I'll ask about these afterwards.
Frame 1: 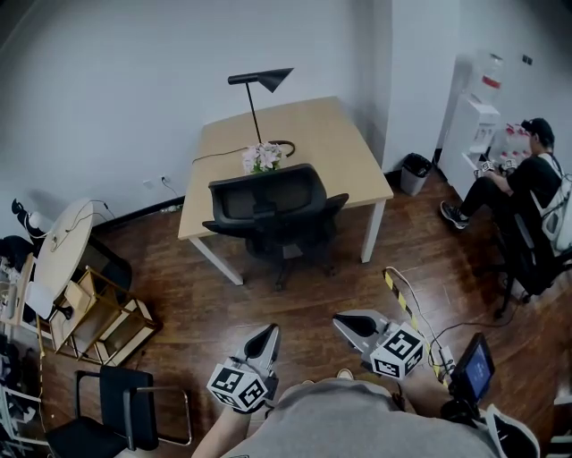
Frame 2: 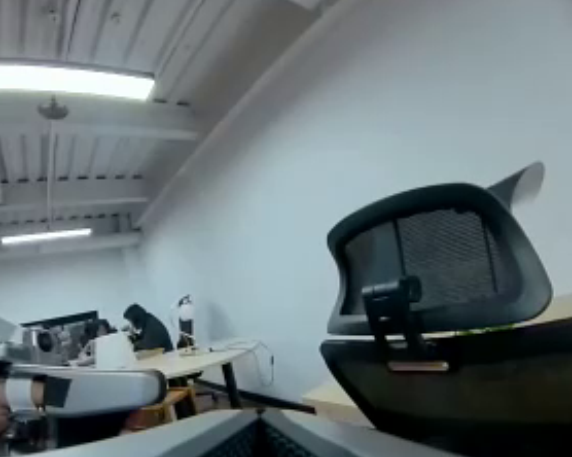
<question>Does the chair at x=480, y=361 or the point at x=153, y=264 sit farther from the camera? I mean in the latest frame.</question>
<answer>point at x=153, y=264</answer>
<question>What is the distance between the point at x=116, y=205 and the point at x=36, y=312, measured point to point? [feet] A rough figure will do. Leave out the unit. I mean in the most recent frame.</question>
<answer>7</answer>
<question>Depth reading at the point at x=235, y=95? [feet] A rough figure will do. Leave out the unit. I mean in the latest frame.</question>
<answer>8</answer>
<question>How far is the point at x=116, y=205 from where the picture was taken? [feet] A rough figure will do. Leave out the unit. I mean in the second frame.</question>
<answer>14</answer>
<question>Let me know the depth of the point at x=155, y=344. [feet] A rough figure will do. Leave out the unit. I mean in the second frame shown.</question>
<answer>8</answer>
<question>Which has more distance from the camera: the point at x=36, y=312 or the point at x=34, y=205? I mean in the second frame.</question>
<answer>point at x=36, y=312</answer>
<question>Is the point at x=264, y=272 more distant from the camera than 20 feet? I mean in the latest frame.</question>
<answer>no</answer>
